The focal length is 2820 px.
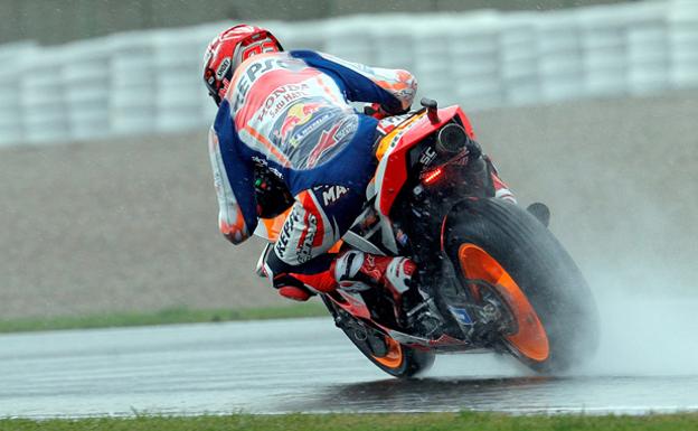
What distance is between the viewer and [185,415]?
483 inches

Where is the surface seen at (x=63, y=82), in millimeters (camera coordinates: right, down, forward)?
(-4195, -1954, 41406)

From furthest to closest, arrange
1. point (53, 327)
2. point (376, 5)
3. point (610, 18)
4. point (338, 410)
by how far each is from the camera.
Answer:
point (376, 5), point (610, 18), point (53, 327), point (338, 410)

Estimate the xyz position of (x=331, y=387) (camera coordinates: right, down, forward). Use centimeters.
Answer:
(-9, 88, 1442)

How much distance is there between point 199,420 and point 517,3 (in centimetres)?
3364

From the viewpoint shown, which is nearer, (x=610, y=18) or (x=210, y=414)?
(x=210, y=414)

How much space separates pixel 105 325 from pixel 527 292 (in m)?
17.9

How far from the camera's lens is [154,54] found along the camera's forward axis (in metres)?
40.9

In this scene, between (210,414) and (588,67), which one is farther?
(588,67)

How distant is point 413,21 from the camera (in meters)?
39.7

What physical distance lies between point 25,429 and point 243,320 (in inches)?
630

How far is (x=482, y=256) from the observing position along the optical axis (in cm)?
1228

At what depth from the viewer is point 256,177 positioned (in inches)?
567

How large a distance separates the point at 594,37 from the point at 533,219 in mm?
25120

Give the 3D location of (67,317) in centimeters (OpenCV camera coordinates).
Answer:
(-346, 125, 3472)

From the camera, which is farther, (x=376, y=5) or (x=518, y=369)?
(x=376, y=5)

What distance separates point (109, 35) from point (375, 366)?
100ft

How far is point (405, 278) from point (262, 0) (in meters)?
34.8

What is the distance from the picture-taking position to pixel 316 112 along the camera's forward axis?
1317 cm

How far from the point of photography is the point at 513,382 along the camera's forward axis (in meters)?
13.2

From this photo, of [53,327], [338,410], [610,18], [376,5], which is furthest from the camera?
[376,5]

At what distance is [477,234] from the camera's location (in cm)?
1220

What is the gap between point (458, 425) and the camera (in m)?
10.2
